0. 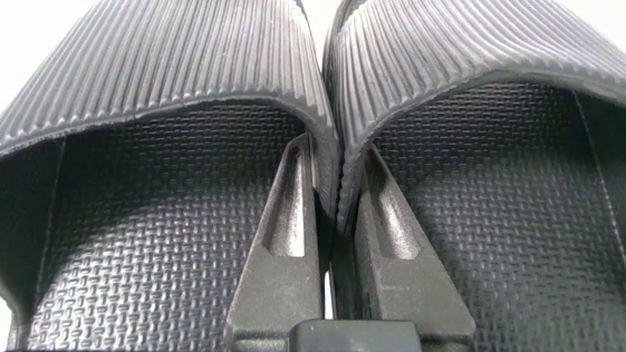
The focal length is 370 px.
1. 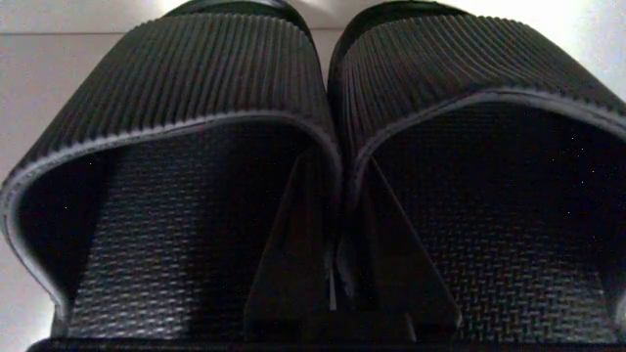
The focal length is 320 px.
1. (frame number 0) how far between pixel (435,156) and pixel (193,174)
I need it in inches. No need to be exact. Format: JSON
{"answer_in": 4}
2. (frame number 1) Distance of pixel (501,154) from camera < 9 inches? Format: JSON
{"answer": true}
